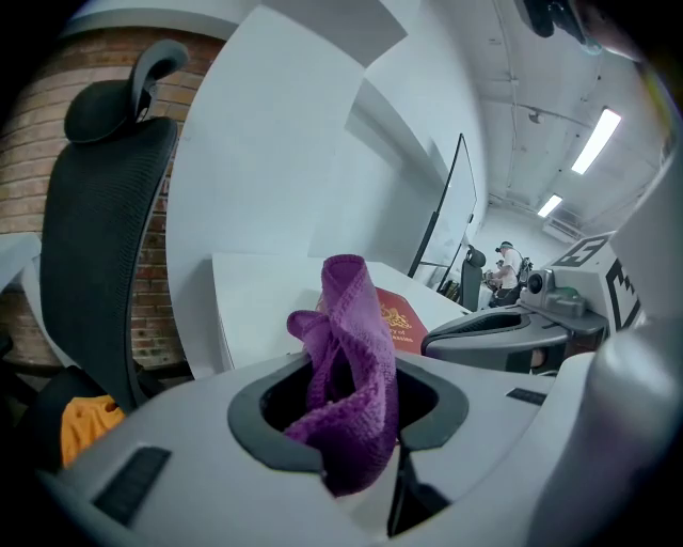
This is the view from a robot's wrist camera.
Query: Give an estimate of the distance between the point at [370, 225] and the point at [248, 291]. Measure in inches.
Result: 33.3 in
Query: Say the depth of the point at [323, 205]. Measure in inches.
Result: 27.7 in
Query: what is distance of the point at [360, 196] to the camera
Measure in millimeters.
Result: 809 mm
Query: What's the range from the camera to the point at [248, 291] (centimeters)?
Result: 26.1 cm
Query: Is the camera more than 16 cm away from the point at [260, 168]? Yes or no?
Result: yes
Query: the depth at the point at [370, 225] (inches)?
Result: 38.1 in
